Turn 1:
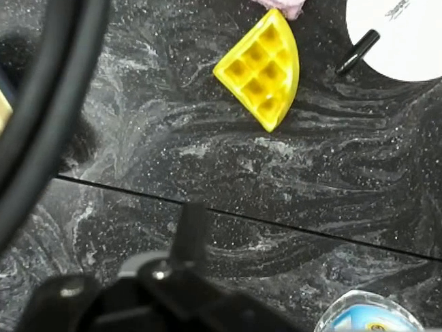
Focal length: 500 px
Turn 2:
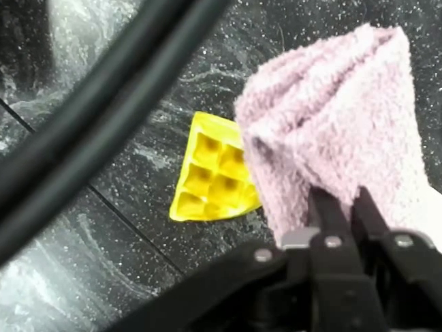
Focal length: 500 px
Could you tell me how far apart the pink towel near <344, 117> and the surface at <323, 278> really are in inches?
2.6in
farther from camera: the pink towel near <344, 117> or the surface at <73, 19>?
the surface at <73, 19>
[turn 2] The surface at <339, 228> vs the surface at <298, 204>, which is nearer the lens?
the surface at <339, 228>
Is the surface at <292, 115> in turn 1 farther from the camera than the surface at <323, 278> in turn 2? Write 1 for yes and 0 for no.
1
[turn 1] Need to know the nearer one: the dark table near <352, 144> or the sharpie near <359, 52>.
the sharpie
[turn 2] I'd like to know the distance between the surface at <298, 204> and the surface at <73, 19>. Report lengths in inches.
11.5in
